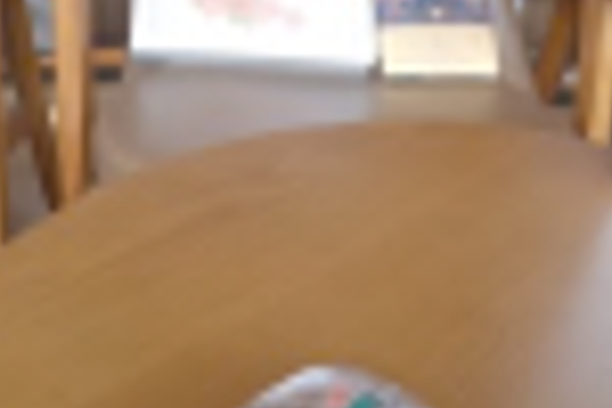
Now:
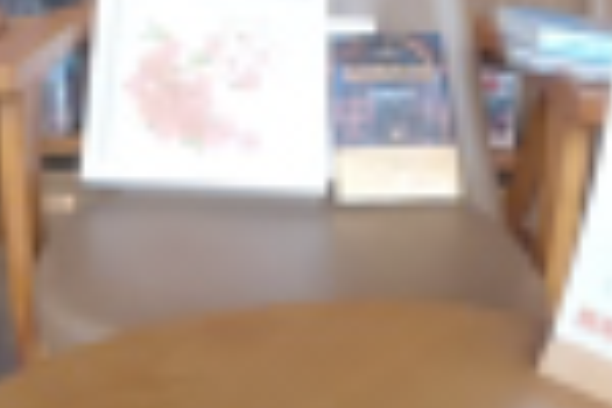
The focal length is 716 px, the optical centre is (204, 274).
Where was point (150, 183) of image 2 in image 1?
[198, 57]
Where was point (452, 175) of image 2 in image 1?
[489, 53]
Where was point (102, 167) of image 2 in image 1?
[151, 39]
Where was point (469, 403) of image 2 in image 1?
[569, 201]
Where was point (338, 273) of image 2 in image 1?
[396, 130]
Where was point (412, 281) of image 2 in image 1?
[467, 139]
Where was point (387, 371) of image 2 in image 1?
[489, 174]
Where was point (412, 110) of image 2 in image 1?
out of view
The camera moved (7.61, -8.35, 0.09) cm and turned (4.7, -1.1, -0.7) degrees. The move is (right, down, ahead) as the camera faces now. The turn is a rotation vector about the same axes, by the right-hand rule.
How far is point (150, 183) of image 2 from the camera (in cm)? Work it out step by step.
Same point in image 1: (198, 57)
Lens distortion: too large to triangulate
Depth ≈ 86.2 cm
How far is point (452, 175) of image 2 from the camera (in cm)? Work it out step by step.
Same point in image 1: (489, 53)
Lens distortion: too large to triangulate
Depth ≈ 84.3 cm
